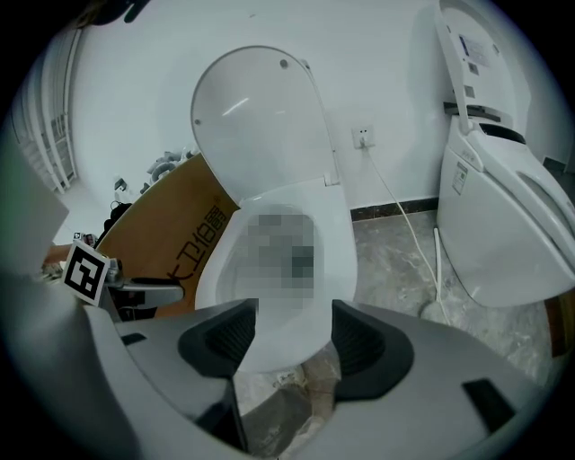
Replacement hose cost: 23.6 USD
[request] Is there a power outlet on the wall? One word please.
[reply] Yes
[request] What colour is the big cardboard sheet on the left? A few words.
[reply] Brown, with dark lettering
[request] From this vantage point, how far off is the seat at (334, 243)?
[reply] about 22.7 cm
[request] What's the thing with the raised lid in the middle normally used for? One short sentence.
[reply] It's a toilet, used for disposing of human waste.
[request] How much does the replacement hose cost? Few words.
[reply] 23.6 USD
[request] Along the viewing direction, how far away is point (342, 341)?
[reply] about 7.8 cm
